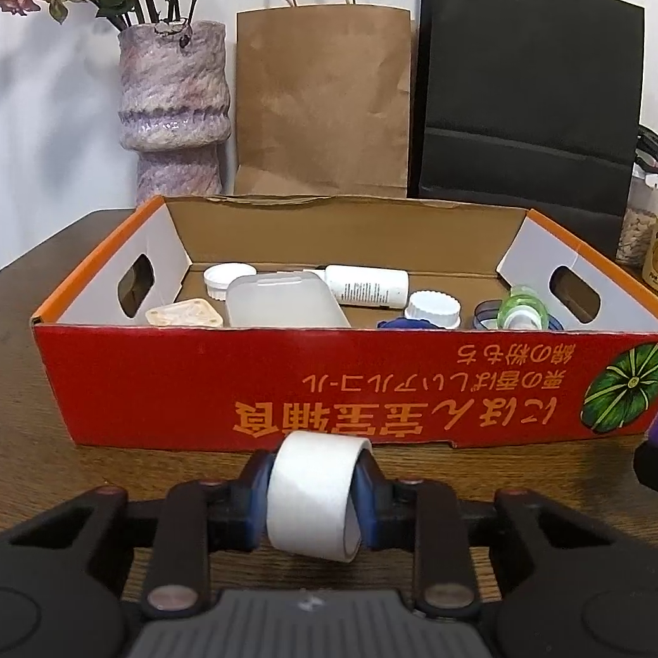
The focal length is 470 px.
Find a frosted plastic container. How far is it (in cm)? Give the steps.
Position in the image: (268, 299)
Opposite edges: (226, 299), (335, 299)
Span in pixels = 335 - 226 = 109 px
Actual span: about 6.5 cm
Distance = focal length * actual span / span in pixels = 470 * 6.5 / 109 = 28.0 cm
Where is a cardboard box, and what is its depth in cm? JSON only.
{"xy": [131, 382], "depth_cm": 19.3}
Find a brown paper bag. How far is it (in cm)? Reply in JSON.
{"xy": [321, 73], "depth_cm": 47.3}
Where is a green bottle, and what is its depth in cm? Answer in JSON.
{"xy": [522, 311], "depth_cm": 24.6}
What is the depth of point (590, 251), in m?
0.298
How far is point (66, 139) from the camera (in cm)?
59.0
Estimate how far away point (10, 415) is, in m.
0.232
